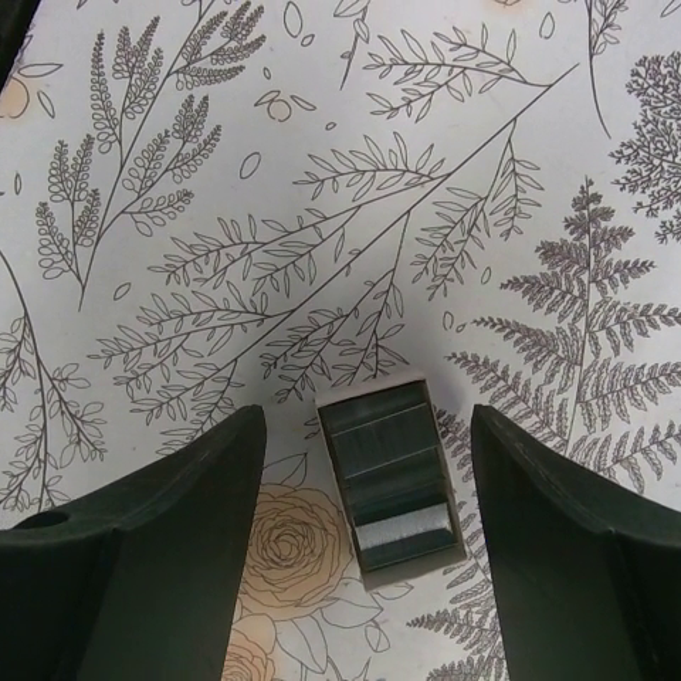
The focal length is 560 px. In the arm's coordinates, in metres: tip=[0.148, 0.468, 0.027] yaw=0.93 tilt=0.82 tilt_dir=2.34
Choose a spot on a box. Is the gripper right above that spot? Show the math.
Box: at (379, 426)
Where the gripper would land: (367, 418)
Offset right in the picture: about 0.003 m
Offset up in the picture: about -0.002 m
Picture right, in the arm's axes = (cos(yaw), sin(yaw)) = (cos(0.93), sin(0.93)) = (0.598, 0.802)
Picture up, in the arm's axes = (-sin(yaw), cos(yaw)) = (-0.802, 0.598)
Move = offset right * picture right + offset up * picture up = 0.003 * (0.598, 0.802) + (-0.002) * (-0.802, 0.598) = (0.003, 0.001) m
New position = tip + move = (0.148, 0.468) + (0.003, 0.001) = (0.151, 0.469) m
Length of the move = sqrt(0.003^2 + 0.001^2) = 0.003 m
Lined up (within 0.02 m)? 0.003 < 0.02, so yes
